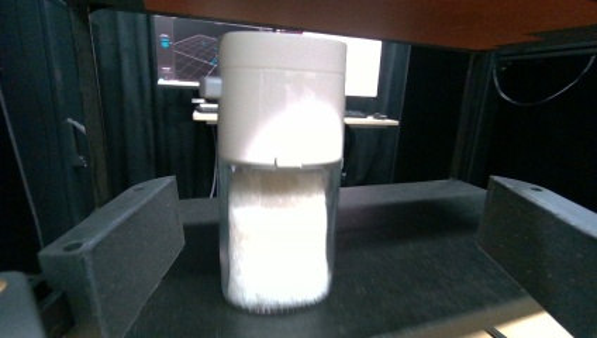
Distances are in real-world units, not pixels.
The Euclidean distance from point (6, 117) to point (572, 76) measures 189.1 cm.
The camera is separated from point (372, 75) by 200.9 cm.
Along the camera's viewing axis, point (532, 64) is 117.2 cm out.
From the lens, point (572, 76) is about 106.5 cm away.
In camera coordinates, point (572, 137) has a depth of 107.1 cm.
From where the picture was taken, point (47, 66) is about 112.0 cm away.
Looking through the camera, point (6, 117) is about 95.6 cm away.
